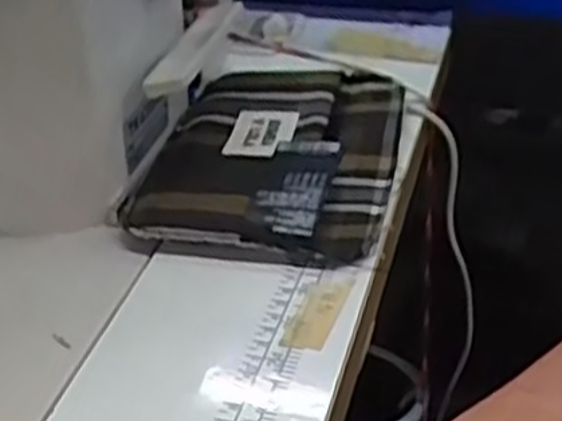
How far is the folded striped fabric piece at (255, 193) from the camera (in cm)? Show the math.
Edges: (119, 205), (388, 203)
Real size ≈ 15.1 cm
Size in the image = √((388 − 119)² + (205 − 203)²) = 269 px
Focal length ≈ 920 px
Depth = focal length × real size ÷ size in the image = 920 × 15.1 ÷ 269 = 51.6 cm
